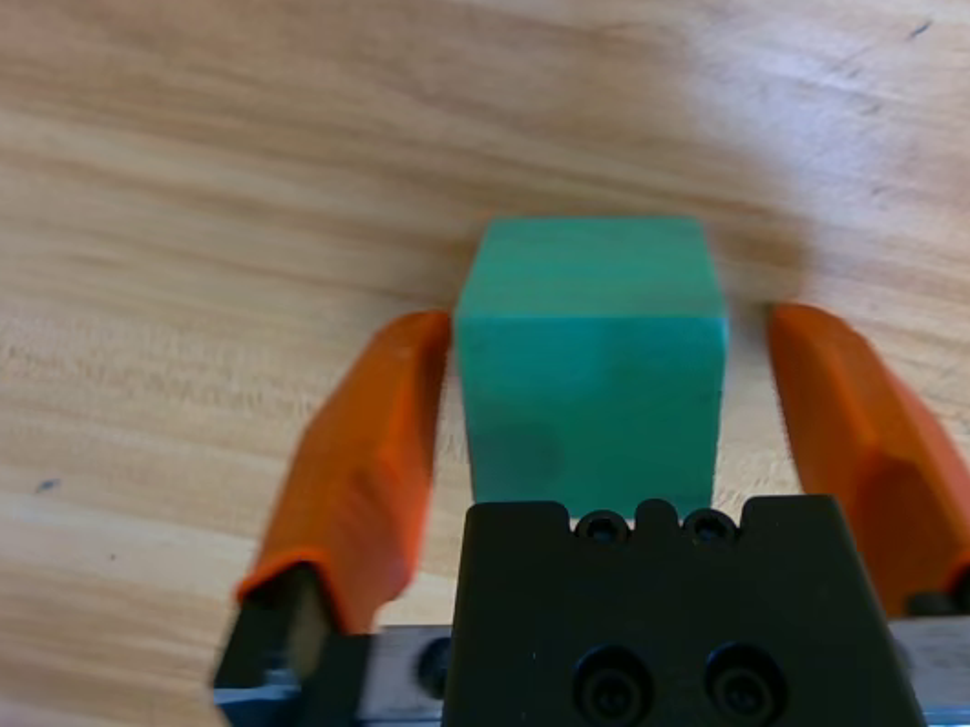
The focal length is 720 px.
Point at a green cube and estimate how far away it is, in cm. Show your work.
Position in the image: (590, 320)
Edge pixels: (459, 369), (724, 365)
Apparent size = sqrt((724 - 459)^2 + (369 - 365)^2) = 265 px
Physical size ≈ 3.9 cm
Depth = focal length * physical size / apparent size = 720 * 3.9 / 265 = 10.6 cm
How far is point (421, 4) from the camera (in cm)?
12.4
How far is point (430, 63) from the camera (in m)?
0.129
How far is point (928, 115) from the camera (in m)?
0.128
